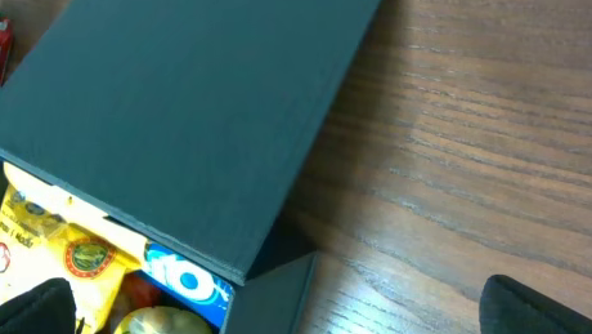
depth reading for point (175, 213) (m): 0.174
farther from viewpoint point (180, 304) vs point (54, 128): point (180, 304)
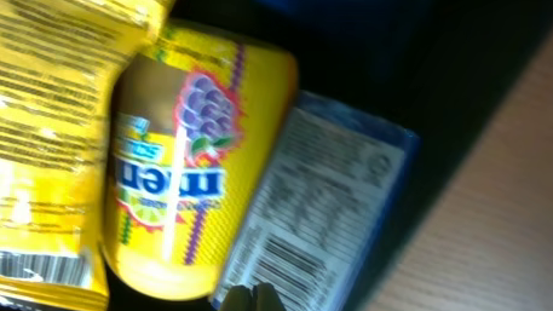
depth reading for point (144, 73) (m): 0.112
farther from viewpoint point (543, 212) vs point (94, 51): point (543, 212)
